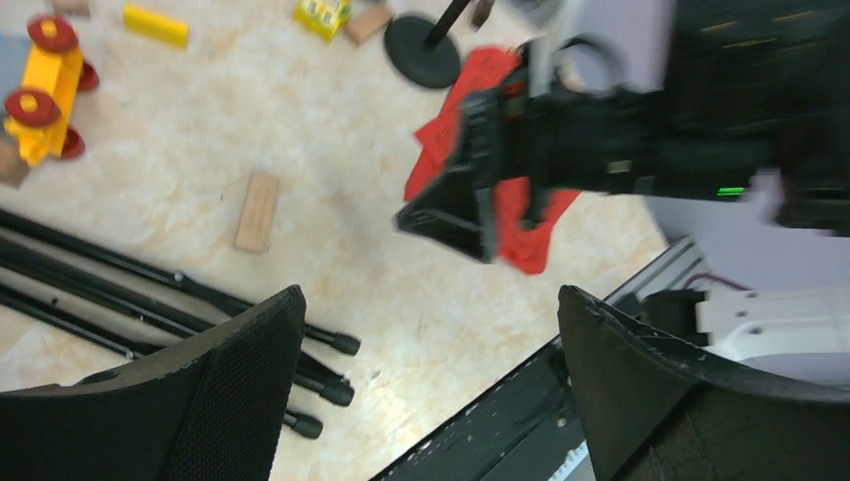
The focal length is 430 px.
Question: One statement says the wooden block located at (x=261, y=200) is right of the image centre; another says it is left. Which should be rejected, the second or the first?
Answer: the first

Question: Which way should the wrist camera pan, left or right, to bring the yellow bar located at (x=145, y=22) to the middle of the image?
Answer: left

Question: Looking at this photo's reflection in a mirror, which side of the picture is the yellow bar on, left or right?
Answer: right

